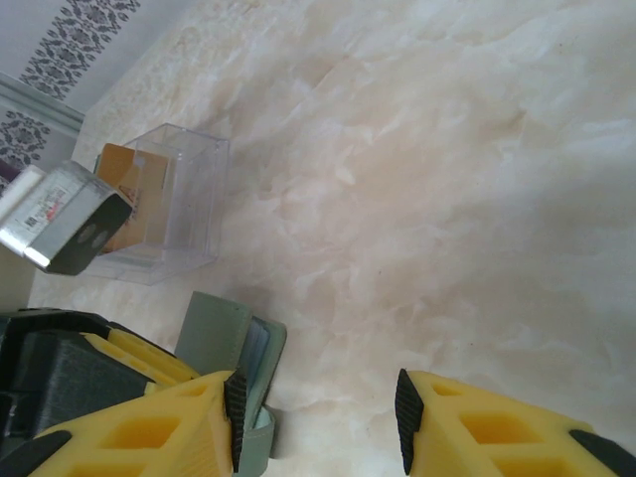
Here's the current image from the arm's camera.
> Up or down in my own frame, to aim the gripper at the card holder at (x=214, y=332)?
down
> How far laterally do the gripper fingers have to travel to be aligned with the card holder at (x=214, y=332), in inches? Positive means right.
-2.3
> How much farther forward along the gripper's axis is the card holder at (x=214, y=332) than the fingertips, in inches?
4.1
